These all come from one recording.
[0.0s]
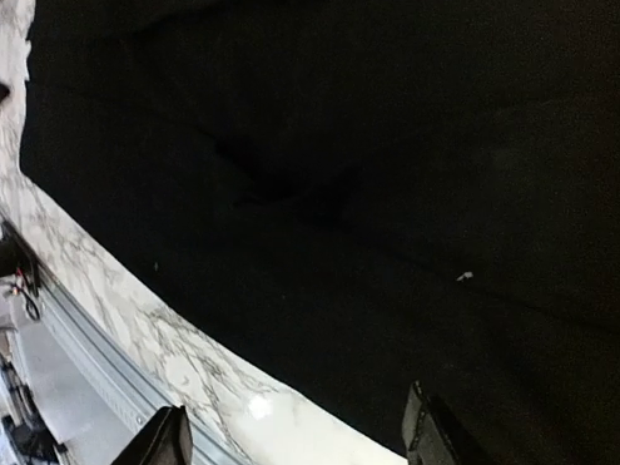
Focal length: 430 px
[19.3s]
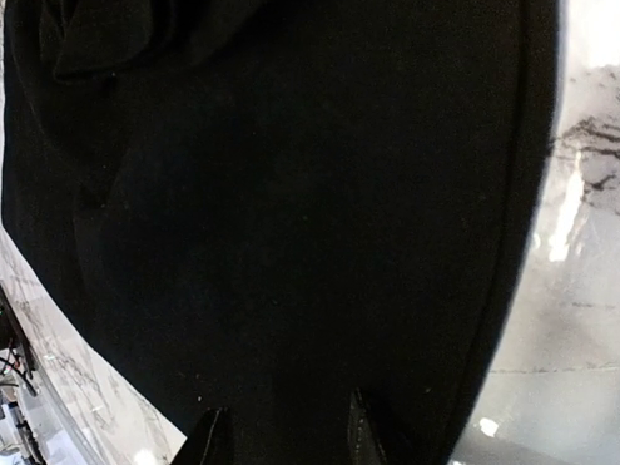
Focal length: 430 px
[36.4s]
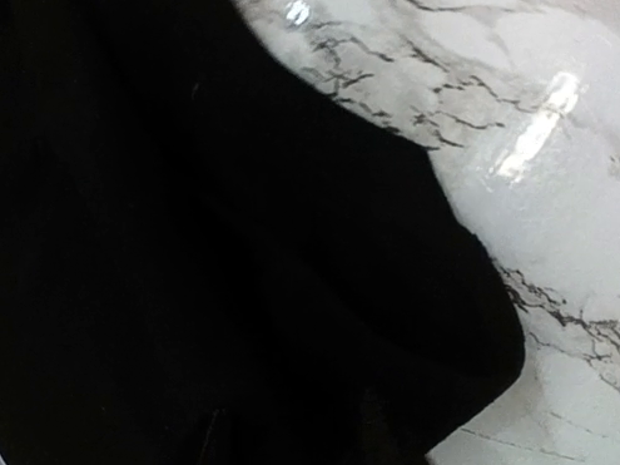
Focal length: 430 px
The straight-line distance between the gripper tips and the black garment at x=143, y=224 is nine centimetres.
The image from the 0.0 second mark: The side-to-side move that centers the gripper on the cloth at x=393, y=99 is four centimetres to the right.
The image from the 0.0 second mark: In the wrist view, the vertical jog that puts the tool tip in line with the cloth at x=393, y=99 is six centimetres up.
